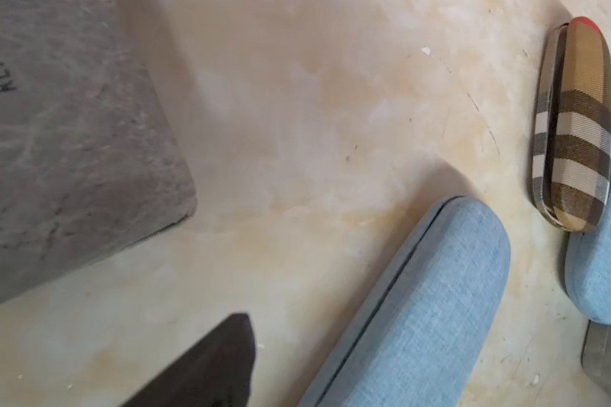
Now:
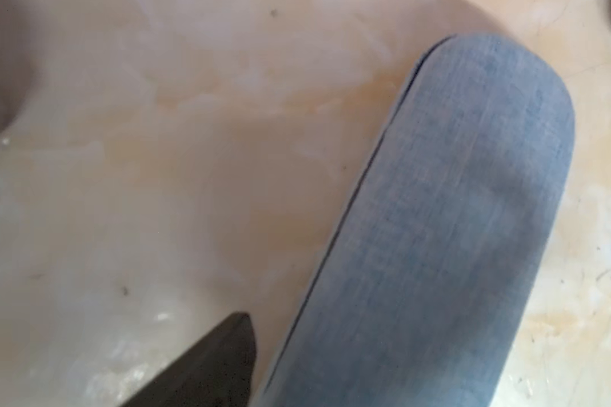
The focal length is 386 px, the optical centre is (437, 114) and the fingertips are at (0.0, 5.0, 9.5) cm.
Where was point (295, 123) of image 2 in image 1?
[346, 231]
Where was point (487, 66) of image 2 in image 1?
[479, 221]
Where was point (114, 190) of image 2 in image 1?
[234, 265]
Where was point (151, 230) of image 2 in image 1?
[248, 295]
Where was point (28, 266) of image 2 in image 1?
[169, 314]
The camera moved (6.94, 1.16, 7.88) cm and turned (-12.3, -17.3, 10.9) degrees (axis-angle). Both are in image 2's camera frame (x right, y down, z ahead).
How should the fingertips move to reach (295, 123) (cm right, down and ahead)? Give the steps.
In image 1: (346, 231)
Lens distortion: small
With the camera's turn undone = (346, 231) rotated by (12.3, 17.3, -10.9) degrees = (480, 147)
Disparity in x = 480 - 295 = 185 px
Pixels from centre = 480 - 437 = 43 px
Depth = (focal length · move right - pixels from centre · move ahead) / disparity = (386 · 6.94 - 43 · 7.88) / 185 = (2678.84 - 338.84) / 185 = 2340 / 185 = 12.6 cm
Right of the camera = (x - centre x) · depth / focal length = (295 - 437) · 12.6 / 386 = -4.6 cm
Down from the camera = (y - centre y) · depth / focal length = (123 - 114) · 12.6 / 386 = 0.3 cm
From the fingertips = (right, down, depth) - fingertips = (-4.6, 0.3, 12.6) - (0.0, 5.0, 9.5) = (-4.6, -4.7, 3.1) cm
Between the fingers? no
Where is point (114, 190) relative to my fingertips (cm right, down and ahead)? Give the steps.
In image 1: (234, 265)
Lens distortion: small
With the camera's turn undone = (234, 265) rotated by (12.3, 17.3, -10.9) degrees = (392, 186)
Disparity in x = 392 - 114 = 278 px
Pixels from centre = 392 - 437 = -45 px
Depth = (focal length · move right - pixels from centre · move ahead) / disparity = (386 · 6.94 - (-45) · 7.88) / 278 = (2678.84 - (-354.6)) / 278 = 3033.44 / 278 = 10.9 cm
Right of the camera ≈ -9.2 cm
Down from the camera ≈ 2.0 cm
From the fingertips = (right, down, depth) - fingertips = (-9.2, 2.0, 10.9) - (0.0, 5.0, 9.5) = (-9.2, -3.0, 1.4) cm
Between the fingers? no
